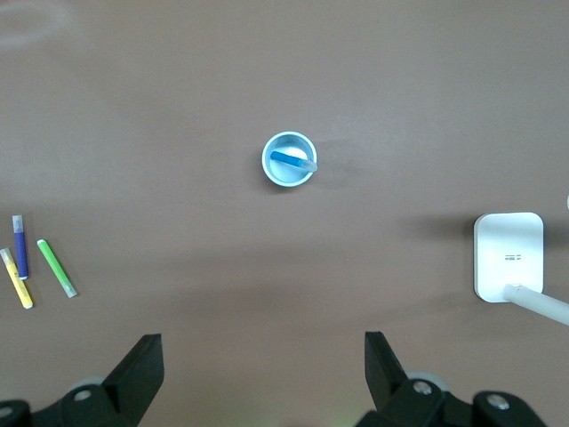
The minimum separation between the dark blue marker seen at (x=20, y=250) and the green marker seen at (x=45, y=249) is 32 mm.
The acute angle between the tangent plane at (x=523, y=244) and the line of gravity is 89 degrees.
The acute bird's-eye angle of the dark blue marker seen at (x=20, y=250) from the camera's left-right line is 87 degrees.
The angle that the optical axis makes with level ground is 84 degrees.
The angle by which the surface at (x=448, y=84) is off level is 0 degrees.
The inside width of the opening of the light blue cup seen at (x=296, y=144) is 81 mm.
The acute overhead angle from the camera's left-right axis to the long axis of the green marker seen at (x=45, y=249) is 63 degrees.
